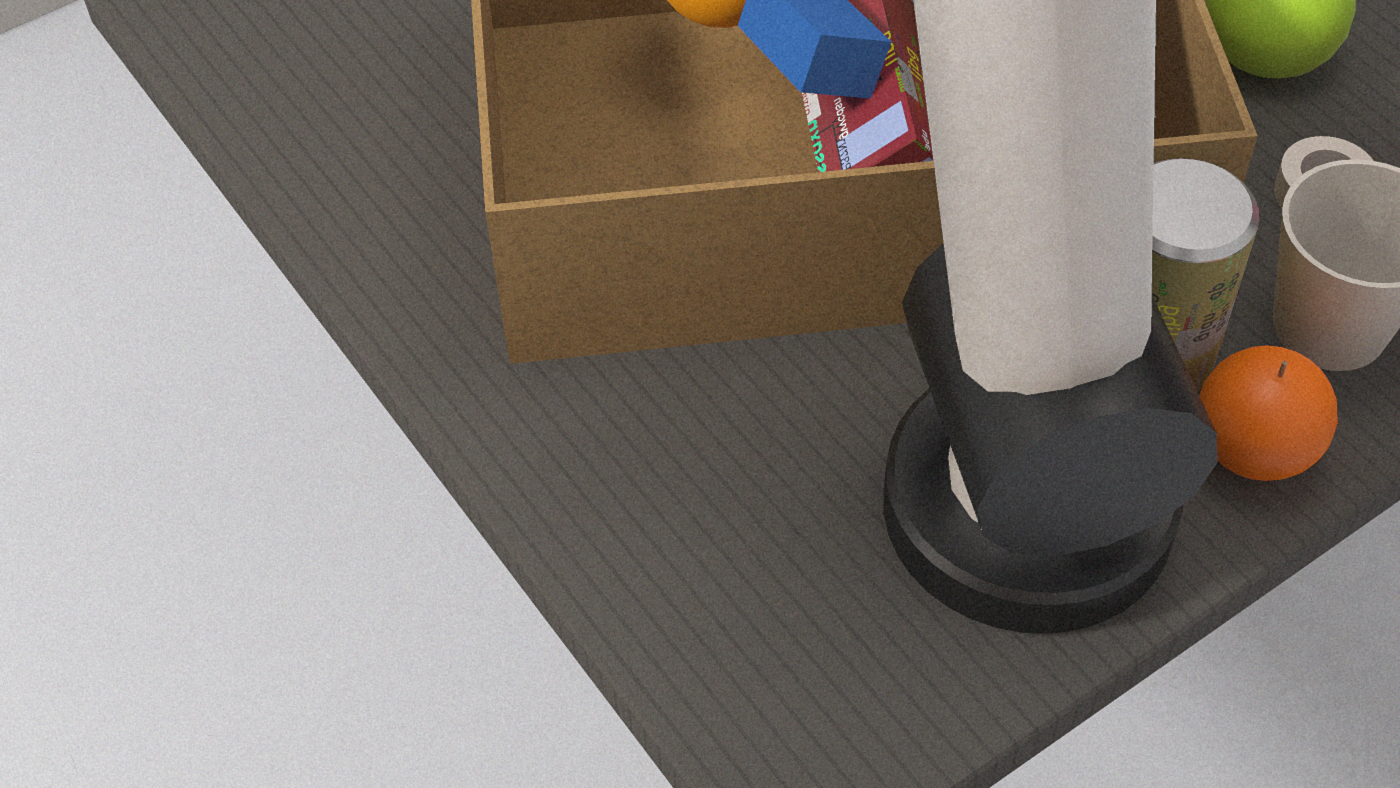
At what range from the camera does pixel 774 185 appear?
950mm

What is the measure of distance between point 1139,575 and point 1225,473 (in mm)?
103

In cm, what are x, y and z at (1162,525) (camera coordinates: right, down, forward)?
(22.0, 6.2, 92.9)

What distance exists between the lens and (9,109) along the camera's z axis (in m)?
2.23

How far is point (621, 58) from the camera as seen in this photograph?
3.840 ft

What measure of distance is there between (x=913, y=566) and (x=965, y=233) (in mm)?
233

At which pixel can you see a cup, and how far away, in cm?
(1349, 243), 103.4 cm

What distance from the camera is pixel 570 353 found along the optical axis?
1.04 m

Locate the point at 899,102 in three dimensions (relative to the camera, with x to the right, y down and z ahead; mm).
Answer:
(102, -149, 998)

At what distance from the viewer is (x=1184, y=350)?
972 millimetres

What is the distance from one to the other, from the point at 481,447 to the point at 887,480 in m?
0.21

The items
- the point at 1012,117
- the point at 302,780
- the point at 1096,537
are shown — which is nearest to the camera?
the point at 1012,117

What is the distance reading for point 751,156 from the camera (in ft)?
3.68

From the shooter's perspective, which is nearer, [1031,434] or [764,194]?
[1031,434]

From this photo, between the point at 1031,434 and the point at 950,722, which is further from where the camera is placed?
the point at 950,722

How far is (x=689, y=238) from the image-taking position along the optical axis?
0.97 m

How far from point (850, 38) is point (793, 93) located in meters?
0.17

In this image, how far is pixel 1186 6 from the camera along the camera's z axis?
3.397 ft
